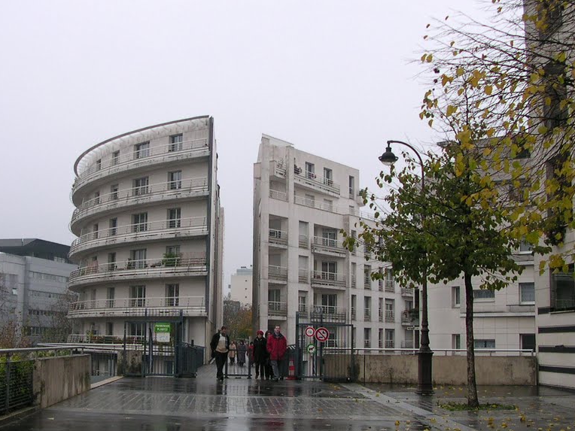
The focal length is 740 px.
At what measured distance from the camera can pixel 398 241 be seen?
16239mm

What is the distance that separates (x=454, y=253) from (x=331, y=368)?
10.7m

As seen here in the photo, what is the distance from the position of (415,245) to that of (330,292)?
51.4 metres

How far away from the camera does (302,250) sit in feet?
206

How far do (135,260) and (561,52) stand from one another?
1993 inches

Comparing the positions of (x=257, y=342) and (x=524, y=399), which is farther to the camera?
(x=257, y=342)

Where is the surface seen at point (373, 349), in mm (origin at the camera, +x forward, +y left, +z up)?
(24652, -2857, -4448)

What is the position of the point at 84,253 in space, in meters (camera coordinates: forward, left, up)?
(62.37, 17.18, -3.19)

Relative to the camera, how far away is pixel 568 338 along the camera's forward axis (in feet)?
64.5

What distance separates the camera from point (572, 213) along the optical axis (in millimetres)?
8187

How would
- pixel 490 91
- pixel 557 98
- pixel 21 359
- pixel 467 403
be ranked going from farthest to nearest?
pixel 467 403, pixel 21 359, pixel 557 98, pixel 490 91

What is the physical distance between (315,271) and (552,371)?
44464mm

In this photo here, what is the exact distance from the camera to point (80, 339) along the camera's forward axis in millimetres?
59283

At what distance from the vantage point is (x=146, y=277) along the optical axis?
2144 inches

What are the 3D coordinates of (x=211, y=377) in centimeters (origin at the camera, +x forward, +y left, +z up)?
(2953, 306, -649)

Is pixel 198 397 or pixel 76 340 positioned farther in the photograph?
pixel 76 340

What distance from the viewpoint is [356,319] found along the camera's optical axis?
6786 centimetres

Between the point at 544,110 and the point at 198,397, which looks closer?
the point at 544,110

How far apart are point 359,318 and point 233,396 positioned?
50.8 meters

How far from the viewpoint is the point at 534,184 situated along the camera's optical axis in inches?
329

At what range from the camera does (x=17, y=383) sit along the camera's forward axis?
40.7ft

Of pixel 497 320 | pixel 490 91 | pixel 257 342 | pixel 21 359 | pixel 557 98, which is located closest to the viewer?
pixel 490 91

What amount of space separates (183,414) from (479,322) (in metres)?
38.2
